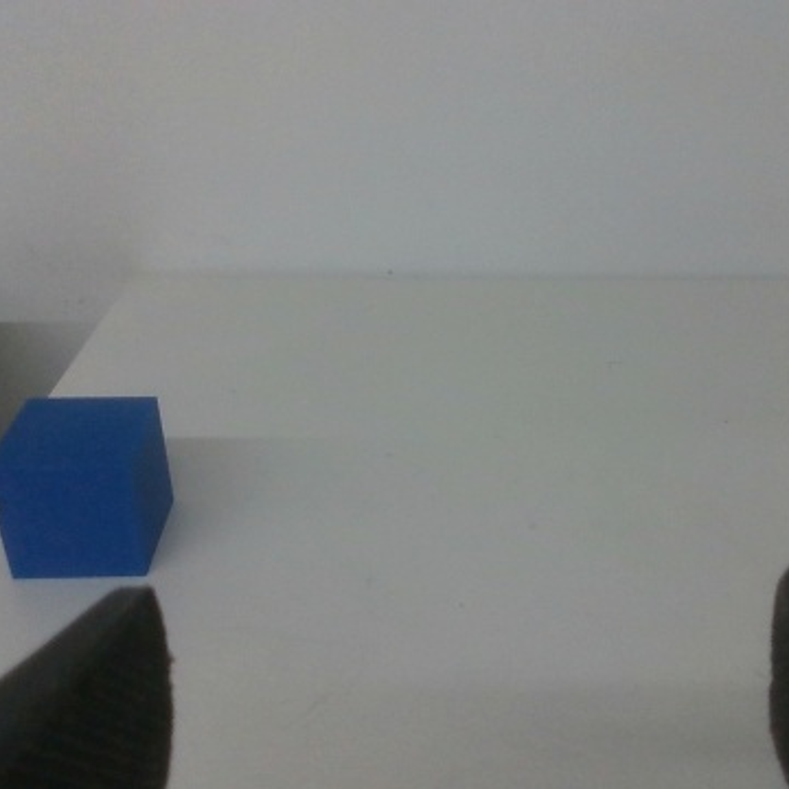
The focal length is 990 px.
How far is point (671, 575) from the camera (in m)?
0.384
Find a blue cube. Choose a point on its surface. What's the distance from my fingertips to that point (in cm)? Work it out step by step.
Where the fingertips would meet: at (489, 638), depth ≈ 11.9 cm
Blue cube: at (79, 463), depth ≈ 36.0 cm
Forward = object depth - fingertip depth = 36.0 - 11.9 = 24.1 cm
Right of the fingertips ≈ -14.1 cm
Down from the fingertips ≈ -0.6 cm
Distance = √(forward² + right² + down²) = √(24.1² + (-14.1)² + (-0.6)²) = 27.9 cm
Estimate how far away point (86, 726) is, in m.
0.093
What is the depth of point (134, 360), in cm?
55.2
